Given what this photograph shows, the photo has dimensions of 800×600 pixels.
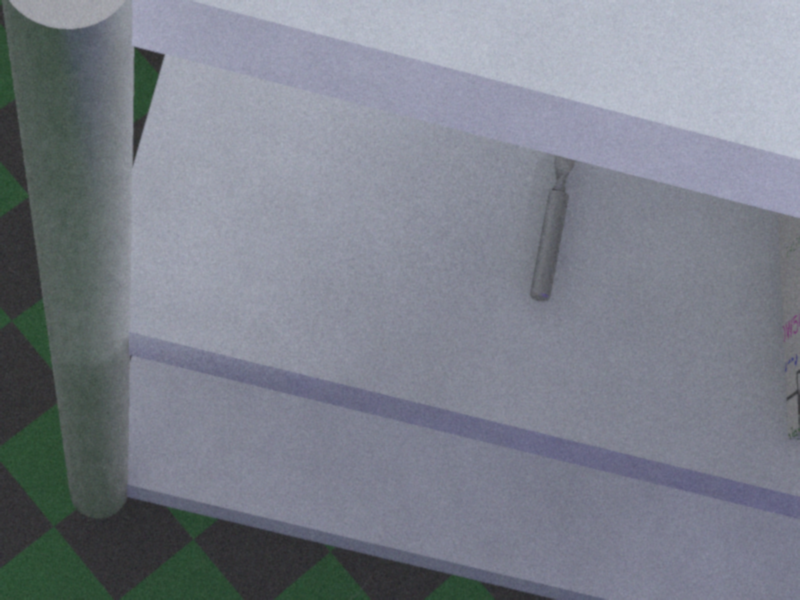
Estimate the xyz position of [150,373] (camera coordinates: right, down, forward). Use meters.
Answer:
(-0.077, 0.023, 0.538)

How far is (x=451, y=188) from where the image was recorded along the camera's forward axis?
15.80 inches

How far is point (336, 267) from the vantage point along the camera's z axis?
0.391 meters

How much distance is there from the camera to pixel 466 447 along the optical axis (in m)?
0.546

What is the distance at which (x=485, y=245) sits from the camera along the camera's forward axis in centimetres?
39.8

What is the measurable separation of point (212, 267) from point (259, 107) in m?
0.041

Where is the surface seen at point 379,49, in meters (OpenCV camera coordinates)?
(-0.003, -0.034, 0.235)

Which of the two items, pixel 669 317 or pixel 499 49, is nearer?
pixel 499 49

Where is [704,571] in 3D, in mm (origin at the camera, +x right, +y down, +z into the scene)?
(95, 85, 545)

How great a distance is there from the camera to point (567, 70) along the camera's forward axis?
0.781ft

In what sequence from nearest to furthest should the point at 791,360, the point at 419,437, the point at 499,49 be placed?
the point at 499,49, the point at 791,360, the point at 419,437

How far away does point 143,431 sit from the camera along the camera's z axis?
1.745 feet

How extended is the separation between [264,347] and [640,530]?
0.203 meters

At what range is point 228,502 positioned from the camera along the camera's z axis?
0.529 meters

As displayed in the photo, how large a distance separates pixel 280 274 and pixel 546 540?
18.6 cm

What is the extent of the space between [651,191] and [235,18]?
0.630ft

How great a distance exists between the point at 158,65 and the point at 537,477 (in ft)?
0.620

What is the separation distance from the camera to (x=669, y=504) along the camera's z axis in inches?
21.64

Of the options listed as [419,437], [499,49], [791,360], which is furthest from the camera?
[419,437]

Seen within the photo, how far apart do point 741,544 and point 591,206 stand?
18.6 centimetres

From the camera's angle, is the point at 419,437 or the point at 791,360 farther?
the point at 419,437

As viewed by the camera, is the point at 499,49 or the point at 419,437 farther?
the point at 419,437

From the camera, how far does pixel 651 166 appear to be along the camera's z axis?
251 mm
